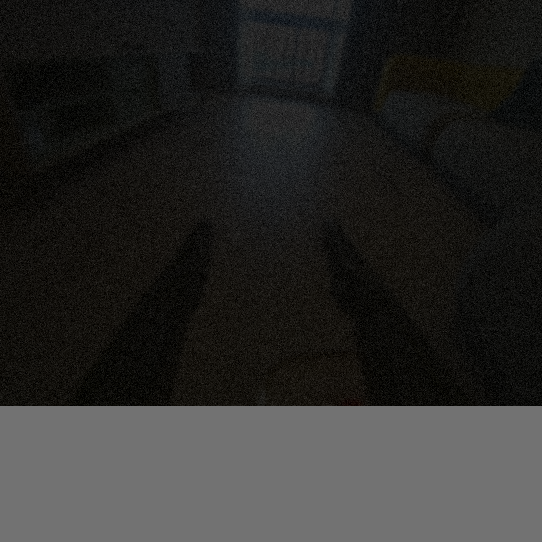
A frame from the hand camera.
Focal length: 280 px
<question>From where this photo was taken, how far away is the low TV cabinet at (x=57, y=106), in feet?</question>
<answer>About 3.2 feet.</answer>
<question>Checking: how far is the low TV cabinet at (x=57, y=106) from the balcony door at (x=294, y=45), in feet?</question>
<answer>About 9.6 feet.</answer>
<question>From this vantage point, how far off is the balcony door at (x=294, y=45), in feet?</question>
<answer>About 10.7 feet.</answer>
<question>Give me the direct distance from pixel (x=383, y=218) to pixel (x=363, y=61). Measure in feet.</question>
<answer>About 8.8 feet.</answer>
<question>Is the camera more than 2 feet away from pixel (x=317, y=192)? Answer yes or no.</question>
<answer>Yes.</answer>
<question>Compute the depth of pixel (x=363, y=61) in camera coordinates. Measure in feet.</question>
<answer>About 10.2 feet.</answer>
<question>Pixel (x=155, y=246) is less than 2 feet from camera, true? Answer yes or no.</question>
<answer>No.</answer>
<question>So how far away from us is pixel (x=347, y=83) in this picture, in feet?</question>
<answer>About 10.6 feet.</answer>
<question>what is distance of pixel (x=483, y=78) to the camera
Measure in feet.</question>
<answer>About 6.6 feet.</answer>
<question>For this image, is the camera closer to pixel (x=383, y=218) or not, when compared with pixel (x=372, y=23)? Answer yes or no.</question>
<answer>Yes.</answer>
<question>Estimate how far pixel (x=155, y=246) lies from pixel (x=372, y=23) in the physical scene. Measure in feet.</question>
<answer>About 10.8 feet.</answer>
